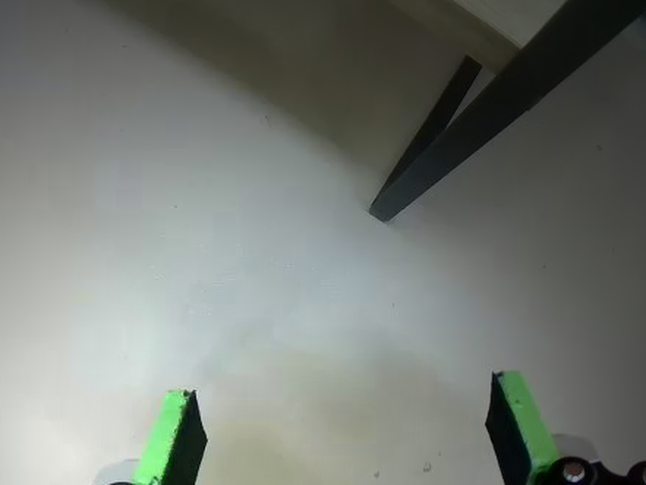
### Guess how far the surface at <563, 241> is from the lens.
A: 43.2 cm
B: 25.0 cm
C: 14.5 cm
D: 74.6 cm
B

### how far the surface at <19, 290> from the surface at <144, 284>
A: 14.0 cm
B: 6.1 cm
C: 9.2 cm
B

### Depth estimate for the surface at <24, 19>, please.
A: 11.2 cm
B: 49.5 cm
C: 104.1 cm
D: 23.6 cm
D

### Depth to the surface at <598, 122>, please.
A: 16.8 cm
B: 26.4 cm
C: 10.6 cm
B

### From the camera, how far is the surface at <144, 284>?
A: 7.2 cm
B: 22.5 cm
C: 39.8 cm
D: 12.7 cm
B

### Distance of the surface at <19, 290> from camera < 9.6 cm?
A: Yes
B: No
B

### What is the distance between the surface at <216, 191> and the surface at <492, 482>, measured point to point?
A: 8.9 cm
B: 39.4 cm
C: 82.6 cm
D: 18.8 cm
D

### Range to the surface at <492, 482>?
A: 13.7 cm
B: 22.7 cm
B

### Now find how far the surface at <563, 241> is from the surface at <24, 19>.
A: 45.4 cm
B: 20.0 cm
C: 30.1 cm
C

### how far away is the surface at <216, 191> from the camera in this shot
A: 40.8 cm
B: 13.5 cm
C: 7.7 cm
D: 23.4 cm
D

